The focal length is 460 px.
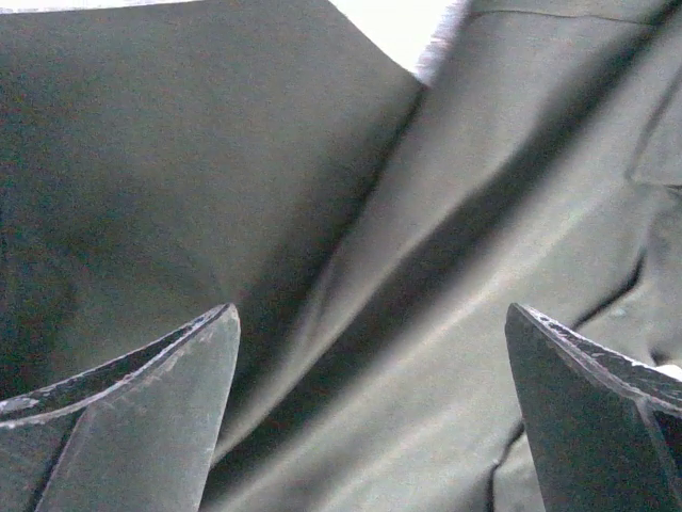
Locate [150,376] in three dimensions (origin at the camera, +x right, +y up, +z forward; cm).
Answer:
(-3.7, -2.3, 9.2)

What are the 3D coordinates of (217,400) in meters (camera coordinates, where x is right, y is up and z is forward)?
(-0.033, -0.040, 0.129)

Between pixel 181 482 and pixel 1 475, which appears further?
pixel 181 482

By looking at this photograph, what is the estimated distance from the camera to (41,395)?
85mm

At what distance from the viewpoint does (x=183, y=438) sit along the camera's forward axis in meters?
0.107

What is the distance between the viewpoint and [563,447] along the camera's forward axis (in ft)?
0.326

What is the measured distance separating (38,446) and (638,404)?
0.287ft

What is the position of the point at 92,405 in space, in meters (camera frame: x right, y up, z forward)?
(-0.039, -0.024, 0.076)

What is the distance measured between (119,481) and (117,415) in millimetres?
12

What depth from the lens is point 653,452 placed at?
0.216 feet

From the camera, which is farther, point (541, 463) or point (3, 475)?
point (541, 463)

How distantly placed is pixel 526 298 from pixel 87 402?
0.221 metres

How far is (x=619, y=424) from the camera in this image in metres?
0.075

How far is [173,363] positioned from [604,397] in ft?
0.285

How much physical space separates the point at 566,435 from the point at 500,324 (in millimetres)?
150

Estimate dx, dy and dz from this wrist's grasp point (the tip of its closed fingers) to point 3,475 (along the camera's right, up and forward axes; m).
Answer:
(-0.050, -0.007, -0.091)

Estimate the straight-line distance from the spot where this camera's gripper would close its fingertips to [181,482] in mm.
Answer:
70

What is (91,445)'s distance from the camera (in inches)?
2.90

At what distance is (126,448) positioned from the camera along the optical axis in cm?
8.4

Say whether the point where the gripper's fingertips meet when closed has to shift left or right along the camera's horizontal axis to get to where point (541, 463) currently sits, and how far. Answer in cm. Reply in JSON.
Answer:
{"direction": "right", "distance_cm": 4.1}

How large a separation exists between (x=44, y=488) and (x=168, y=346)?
0.045 m

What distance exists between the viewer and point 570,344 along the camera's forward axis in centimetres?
10.3

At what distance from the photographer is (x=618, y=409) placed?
0.076m

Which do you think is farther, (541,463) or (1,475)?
(541,463)
